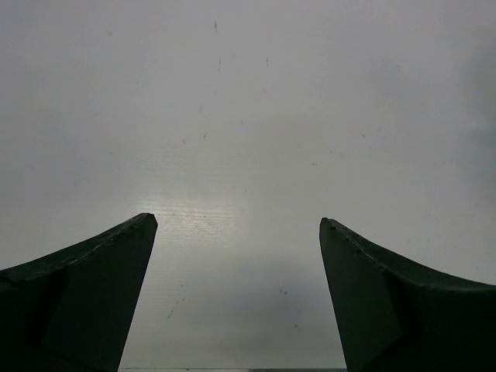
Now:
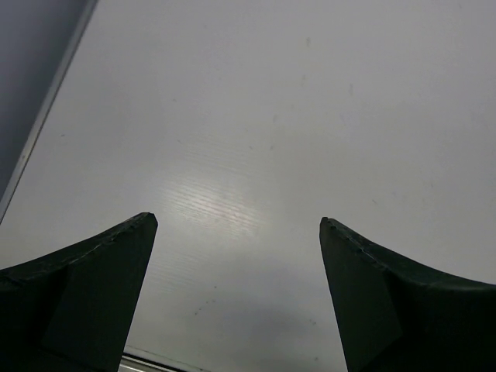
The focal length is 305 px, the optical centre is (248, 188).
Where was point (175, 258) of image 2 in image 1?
hidden
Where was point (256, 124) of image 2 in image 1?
[183, 117]
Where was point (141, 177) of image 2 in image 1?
[80, 197]
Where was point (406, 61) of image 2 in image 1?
[314, 23]
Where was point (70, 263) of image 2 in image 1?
on the gripper
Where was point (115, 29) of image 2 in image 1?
[15, 54]
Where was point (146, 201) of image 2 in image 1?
[91, 221]
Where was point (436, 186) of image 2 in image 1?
[369, 134]
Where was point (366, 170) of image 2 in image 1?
[301, 136]
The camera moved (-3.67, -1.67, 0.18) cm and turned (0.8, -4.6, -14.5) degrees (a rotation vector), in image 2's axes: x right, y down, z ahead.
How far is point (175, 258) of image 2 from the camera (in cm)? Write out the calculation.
Match in image 1: hidden, so can't triangulate
Depth ≈ 35.6 cm
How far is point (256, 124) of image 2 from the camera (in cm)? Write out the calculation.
Match in image 1: (183, 117)
Lens distortion: small
Corrected for the turn = (183, 117) rotated by (-0.8, 4.6, 14.5) degrees = (227, 111)
Parallax in x = 227 - 256 = -29 px
Pixels from centre = 227 - 248 = -21 px
Depth = (focal length · move right - pixels from centre · move ahead) / parallax = (305 · (-3.67) - (-21) · 0.18) / (-29) = (-1119.35 - (-3.78)) / (-29) = -1115.57 / (-29) = 38.5 cm
